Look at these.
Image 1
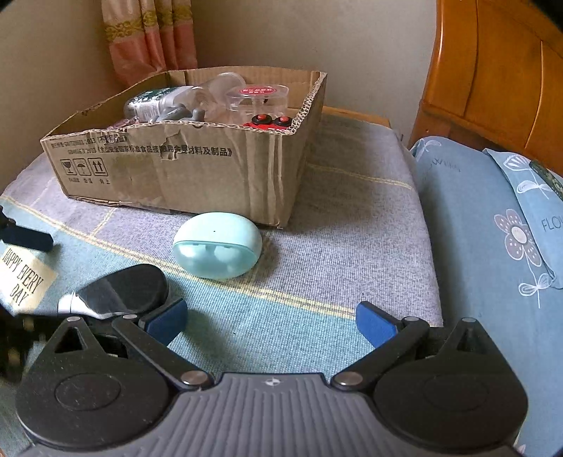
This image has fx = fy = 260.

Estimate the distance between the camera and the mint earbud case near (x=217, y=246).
0.159 m
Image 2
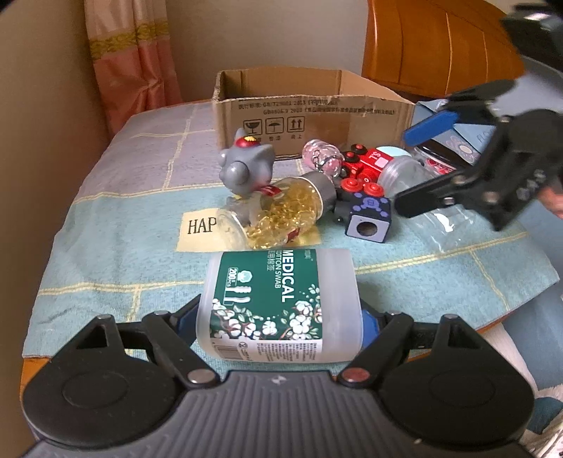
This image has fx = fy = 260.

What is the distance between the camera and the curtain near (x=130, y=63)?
0.492 m
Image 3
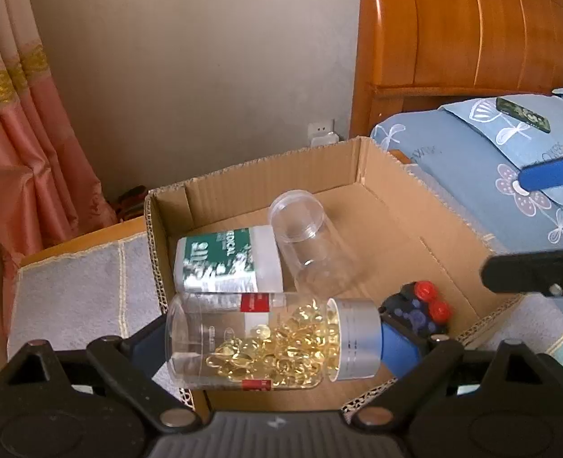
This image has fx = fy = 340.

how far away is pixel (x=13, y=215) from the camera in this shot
0.457 m
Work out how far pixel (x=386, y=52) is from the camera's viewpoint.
0.661 m
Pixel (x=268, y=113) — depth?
0.890 m
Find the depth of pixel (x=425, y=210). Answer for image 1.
0.466 m
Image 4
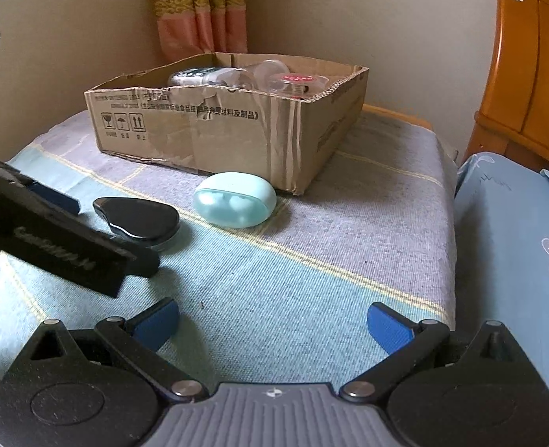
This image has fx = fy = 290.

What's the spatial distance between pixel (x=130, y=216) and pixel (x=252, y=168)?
0.097 m
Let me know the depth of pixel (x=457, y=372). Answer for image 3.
0.078 m
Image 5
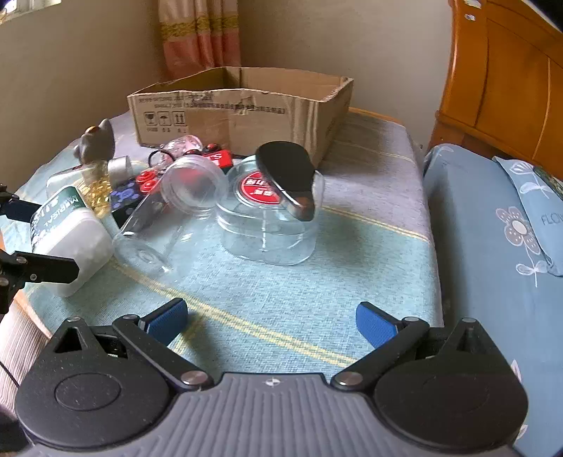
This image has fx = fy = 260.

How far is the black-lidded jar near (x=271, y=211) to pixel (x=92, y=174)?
0.192 m
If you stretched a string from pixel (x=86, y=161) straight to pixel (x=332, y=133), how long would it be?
0.286 m
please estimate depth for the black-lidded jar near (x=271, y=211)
0.160 m
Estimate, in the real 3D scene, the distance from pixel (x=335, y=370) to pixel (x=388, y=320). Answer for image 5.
0.048 m
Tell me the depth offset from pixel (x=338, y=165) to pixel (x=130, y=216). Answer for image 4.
-0.083 m
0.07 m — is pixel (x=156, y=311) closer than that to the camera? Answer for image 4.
no
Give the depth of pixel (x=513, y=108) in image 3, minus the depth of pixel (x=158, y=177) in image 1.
0.489 m
